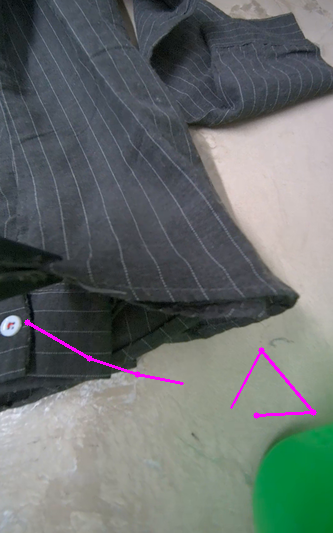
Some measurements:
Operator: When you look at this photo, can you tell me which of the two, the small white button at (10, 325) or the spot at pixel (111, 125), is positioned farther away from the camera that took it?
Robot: The spot at pixel (111, 125)
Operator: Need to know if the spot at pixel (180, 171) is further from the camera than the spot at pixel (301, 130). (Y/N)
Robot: N
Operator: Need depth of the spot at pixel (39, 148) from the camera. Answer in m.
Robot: 0.175 meters
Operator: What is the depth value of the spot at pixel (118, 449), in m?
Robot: 0.124 meters
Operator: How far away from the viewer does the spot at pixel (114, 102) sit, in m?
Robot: 0.173 meters
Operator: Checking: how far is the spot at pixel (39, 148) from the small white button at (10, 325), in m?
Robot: 0.146 meters
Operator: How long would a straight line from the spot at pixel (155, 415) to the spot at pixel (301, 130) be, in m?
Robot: 0.259 meters
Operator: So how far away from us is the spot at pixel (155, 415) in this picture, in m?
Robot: 0.129 meters
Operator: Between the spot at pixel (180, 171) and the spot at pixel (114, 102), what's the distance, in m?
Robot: 0.085 meters
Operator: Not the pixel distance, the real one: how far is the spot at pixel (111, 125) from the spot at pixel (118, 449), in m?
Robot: 0.230 meters
